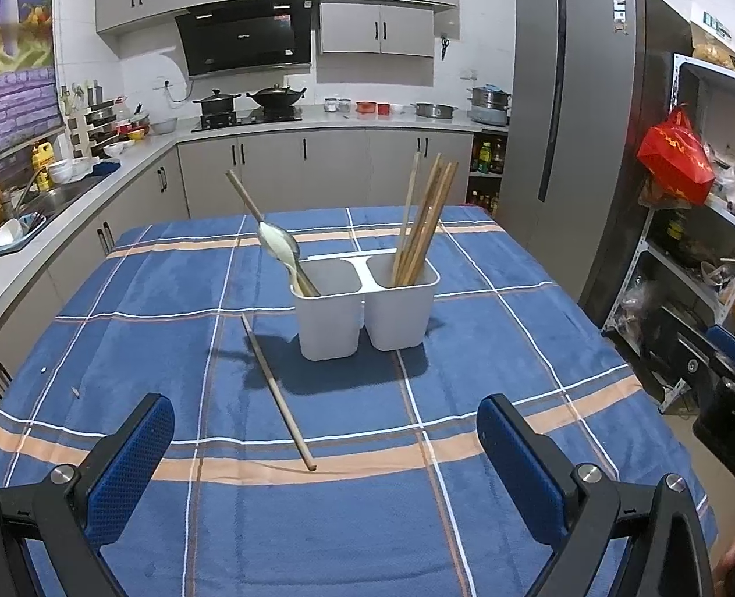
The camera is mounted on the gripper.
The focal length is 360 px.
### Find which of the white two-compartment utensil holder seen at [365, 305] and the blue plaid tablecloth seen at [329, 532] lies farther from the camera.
white two-compartment utensil holder

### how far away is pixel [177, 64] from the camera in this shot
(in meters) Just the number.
1.92

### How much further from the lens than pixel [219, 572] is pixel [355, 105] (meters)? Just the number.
2.22

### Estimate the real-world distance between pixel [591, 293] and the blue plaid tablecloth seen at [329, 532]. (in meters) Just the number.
1.71

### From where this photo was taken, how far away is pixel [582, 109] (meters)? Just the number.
1.24

